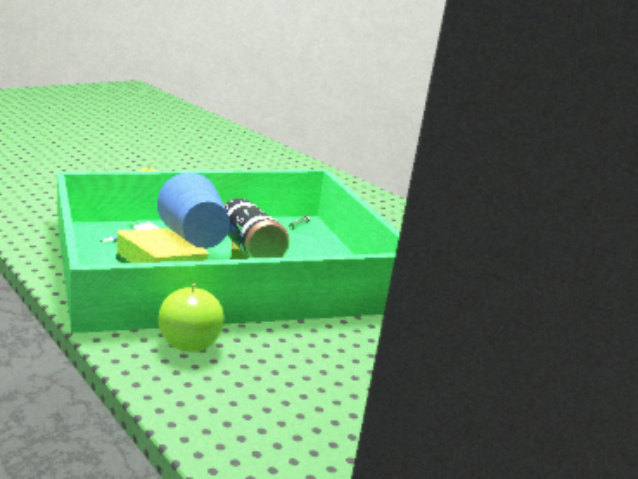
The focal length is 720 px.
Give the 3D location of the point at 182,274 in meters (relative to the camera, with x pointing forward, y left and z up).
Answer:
(0.749, 0.143, -0.036)

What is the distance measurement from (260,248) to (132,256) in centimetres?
15.3

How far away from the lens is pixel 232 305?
788 mm

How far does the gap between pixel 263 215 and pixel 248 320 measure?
0.125m

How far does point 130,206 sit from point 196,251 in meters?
0.231

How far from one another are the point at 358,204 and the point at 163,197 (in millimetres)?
265

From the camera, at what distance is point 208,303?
28.13 inches

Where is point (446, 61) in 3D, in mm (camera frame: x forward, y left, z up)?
(302, -50, 71)

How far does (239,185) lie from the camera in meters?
1.052

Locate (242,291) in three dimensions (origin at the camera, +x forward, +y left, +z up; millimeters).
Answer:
(785, 82, -57)

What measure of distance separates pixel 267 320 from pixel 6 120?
0.894 m

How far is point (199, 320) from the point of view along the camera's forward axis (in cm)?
70.2

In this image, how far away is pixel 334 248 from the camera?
1019 mm

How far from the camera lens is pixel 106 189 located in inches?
38.51

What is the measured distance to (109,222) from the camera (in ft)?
3.274

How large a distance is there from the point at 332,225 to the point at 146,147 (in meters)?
0.467

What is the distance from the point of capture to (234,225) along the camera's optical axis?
85.6 cm

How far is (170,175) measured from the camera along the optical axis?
100.5 centimetres
